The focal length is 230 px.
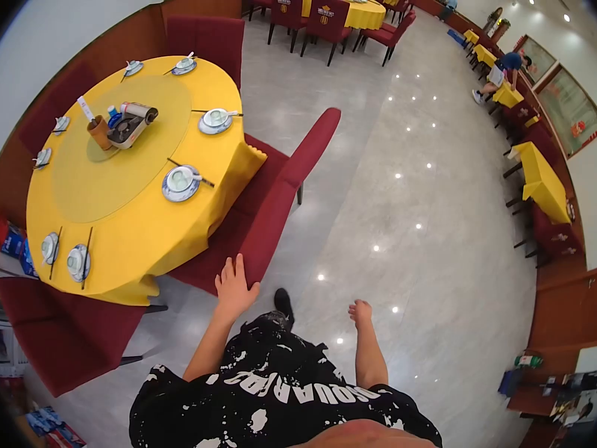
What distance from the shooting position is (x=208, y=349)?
0.400 meters

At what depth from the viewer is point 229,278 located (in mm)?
541

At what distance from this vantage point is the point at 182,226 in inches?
29.76

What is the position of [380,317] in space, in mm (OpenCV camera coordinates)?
(609, 706, 1554)

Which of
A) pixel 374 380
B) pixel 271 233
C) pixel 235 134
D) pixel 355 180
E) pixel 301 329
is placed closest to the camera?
pixel 374 380

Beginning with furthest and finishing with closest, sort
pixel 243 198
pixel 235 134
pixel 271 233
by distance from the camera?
pixel 243 198 → pixel 235 134 → pixel 271 233

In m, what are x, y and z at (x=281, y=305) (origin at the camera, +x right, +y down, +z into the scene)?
(-0.113, 0.522, 1.423)

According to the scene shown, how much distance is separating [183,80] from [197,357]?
1364mm

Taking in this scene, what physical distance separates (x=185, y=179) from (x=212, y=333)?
0.593 m

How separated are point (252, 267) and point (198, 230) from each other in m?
0.345

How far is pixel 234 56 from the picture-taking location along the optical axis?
1.253 meters

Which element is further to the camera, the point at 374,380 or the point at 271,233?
the point at 271,233

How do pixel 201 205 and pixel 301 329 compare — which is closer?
pixel 201 205

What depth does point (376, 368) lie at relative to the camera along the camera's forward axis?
1.484 ft

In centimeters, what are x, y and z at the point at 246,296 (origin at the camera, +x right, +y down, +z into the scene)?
(-12.3, 17.0, 51.4)

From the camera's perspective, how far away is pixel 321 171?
1.817m

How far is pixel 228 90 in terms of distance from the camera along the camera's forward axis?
998mm

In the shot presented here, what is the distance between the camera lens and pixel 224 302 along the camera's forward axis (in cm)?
47.2

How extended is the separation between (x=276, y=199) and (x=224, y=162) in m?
0.371

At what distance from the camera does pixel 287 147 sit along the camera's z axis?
199.3 cm

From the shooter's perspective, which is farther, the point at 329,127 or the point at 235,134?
the point at 235,134

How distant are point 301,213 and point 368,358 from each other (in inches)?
49.20

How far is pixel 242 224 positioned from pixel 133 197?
544mm
